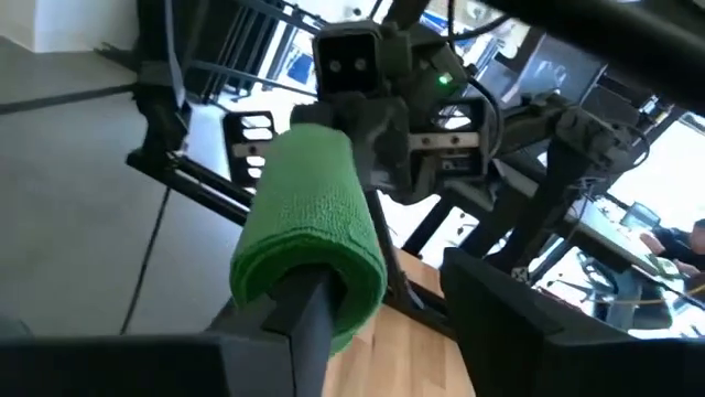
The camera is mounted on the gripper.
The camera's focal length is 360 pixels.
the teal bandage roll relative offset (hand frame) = 1 in left / 1 in up / 1 in back
